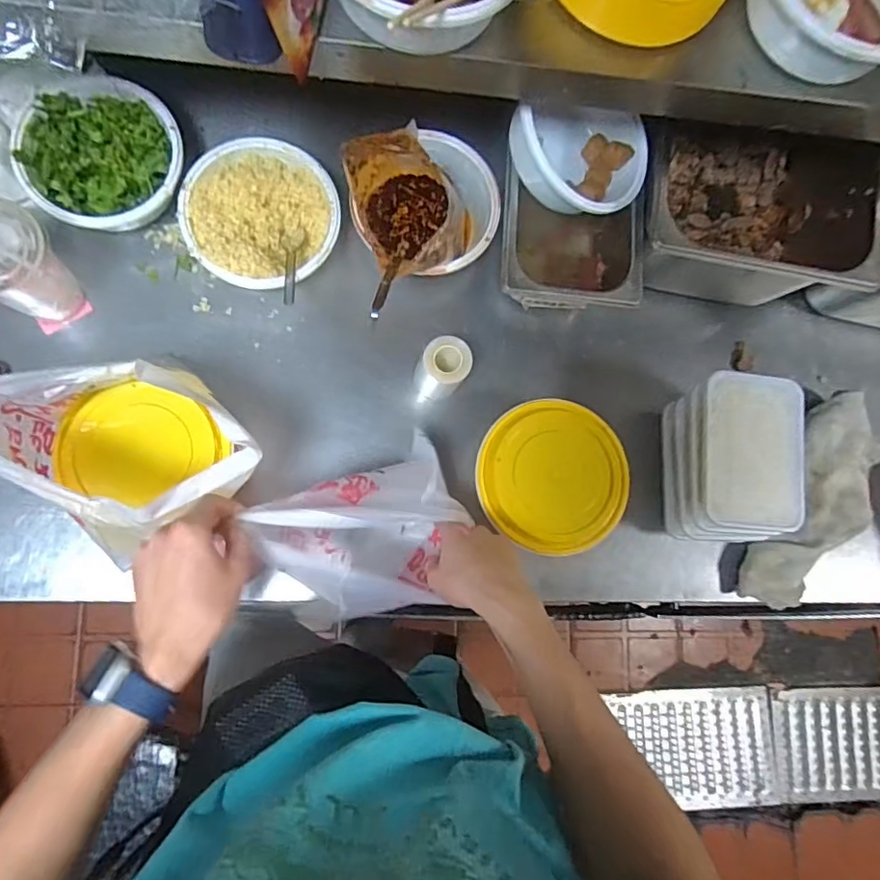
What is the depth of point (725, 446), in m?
0.587
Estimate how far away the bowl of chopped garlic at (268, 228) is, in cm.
63.7
